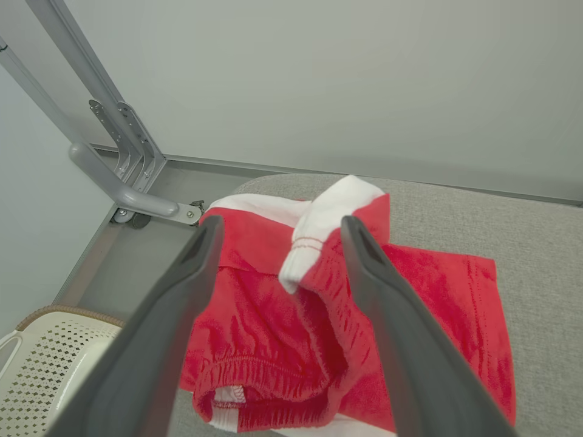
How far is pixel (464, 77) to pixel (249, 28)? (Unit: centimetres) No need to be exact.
32 centimetres
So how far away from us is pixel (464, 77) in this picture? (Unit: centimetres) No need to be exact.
43 centimetres
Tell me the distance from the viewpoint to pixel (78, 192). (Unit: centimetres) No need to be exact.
54 centimetres
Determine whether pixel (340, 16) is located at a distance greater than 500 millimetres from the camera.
nope
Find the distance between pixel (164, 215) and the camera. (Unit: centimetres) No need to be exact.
67 centimetres
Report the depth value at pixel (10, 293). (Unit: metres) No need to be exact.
0.45 metres
